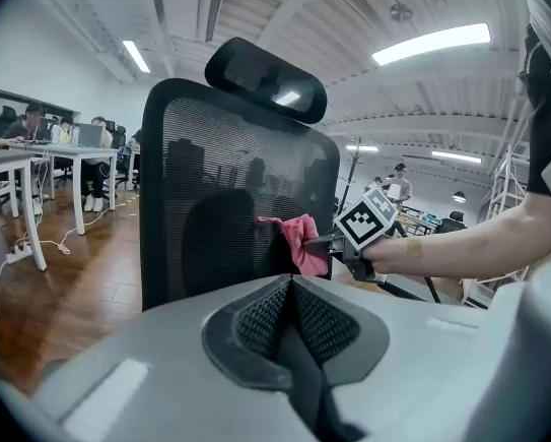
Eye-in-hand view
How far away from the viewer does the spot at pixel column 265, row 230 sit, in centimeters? Roughly 31.1 centimeters
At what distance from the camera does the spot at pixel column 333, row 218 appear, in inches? Roughly 15.9 inches
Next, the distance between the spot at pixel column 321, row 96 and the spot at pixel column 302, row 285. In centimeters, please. Roughly 47.8 centimeters
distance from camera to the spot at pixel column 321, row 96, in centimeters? Roughly 34.0 centimeters
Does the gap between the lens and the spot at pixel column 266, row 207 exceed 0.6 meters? No
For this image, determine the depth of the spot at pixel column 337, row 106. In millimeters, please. Roughly 2999 millimeters
